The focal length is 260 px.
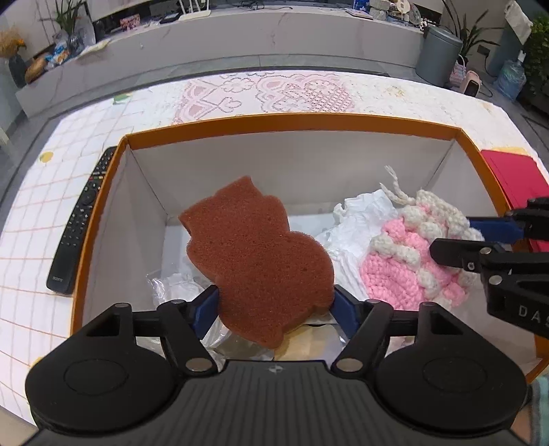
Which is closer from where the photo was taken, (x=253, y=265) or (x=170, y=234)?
(x=253, y=265)

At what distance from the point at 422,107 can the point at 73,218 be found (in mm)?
602

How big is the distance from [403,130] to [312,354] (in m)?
0.192

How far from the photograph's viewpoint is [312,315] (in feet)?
0.450

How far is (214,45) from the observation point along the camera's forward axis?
48.83 inches

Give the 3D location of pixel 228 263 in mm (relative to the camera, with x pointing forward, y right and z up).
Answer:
(149, -28, -19)

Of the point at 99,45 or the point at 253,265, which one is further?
the point at 99,45

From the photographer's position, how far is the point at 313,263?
143 mm

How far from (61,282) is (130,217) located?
0.467 ft

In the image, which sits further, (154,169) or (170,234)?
(170,234)

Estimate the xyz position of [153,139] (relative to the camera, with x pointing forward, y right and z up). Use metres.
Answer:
(0.177, -0.097, 0.072)

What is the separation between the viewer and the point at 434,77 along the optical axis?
122.7cm

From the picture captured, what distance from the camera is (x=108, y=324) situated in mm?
73

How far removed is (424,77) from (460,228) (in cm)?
177.4

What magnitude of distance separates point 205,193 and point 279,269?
0.133 meters

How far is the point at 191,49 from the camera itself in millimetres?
1243

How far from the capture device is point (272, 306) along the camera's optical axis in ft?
0.445

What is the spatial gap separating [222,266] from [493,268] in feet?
0.489

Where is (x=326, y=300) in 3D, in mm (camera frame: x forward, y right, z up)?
(132, 28, -38)

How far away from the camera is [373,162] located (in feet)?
0.721

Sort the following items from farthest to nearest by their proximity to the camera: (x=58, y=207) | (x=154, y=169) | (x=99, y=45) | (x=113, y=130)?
1. (x=99, y=45)
2. (x=113, y=130)
3. (x=58, y=207)
4. (x=154, y=169)

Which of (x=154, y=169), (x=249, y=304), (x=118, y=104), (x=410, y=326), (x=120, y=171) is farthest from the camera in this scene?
(x=118, y=104)

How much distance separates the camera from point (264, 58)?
4.302 ft
